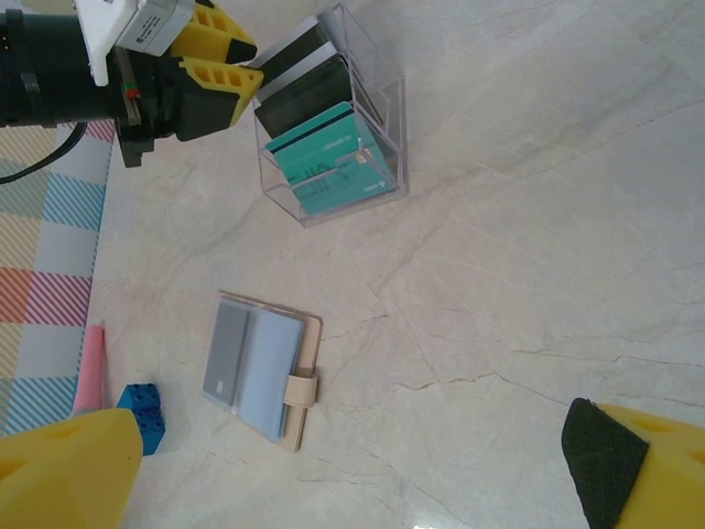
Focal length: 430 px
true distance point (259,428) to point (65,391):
57.5cm
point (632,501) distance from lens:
7.2cm
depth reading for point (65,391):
73.6cm
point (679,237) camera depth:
19.0cm
